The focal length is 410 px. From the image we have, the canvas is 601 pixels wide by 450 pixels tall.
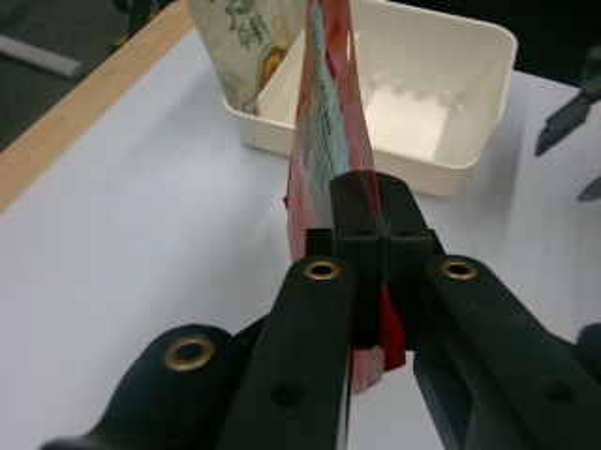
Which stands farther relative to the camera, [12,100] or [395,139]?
[12,100]

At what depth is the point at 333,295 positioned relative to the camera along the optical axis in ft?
0.234

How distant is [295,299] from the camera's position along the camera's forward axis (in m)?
0.071

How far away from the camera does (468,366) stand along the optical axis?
0.195ft

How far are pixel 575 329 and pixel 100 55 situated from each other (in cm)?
172.7

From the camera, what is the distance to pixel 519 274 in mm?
318

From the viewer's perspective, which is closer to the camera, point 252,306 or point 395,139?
point 252,306

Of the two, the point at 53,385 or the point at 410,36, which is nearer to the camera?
the point at 53,385

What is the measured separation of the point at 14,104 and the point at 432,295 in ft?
5.621

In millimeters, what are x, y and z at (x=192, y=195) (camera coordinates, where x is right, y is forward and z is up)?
(-94, 370, 26)

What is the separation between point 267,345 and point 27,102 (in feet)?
5.565

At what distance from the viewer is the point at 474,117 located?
37.1cm

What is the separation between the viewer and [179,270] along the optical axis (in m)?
0.330

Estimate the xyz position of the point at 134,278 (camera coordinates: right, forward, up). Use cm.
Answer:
(-12.8, 32.9, -4.1)

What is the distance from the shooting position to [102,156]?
0.397 meters

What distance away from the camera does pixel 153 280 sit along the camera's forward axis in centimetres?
32.7

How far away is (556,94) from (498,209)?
0.190 metres

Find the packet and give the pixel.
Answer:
[329,122]
